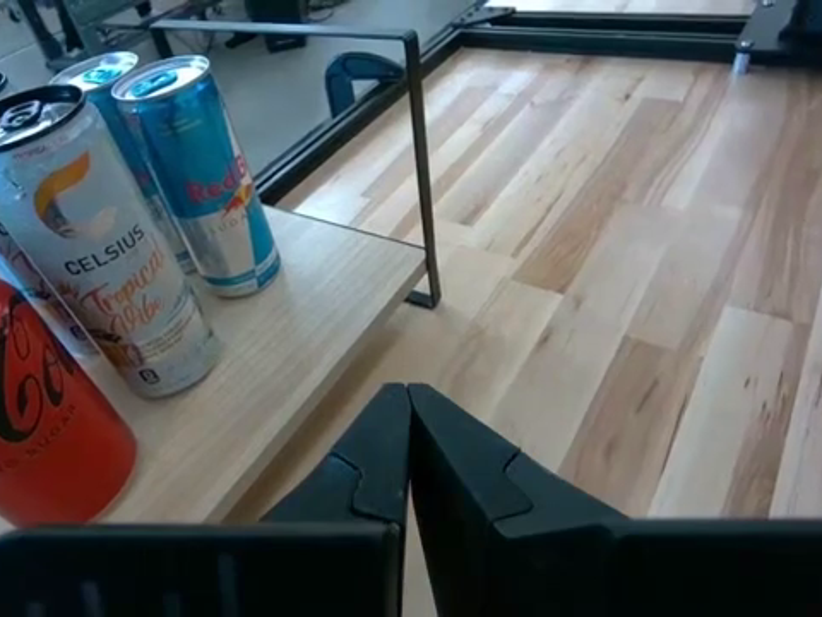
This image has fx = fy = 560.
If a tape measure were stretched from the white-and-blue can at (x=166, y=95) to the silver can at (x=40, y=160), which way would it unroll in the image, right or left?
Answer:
Left
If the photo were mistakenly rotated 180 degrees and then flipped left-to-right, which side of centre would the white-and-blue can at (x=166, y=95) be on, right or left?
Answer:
Left
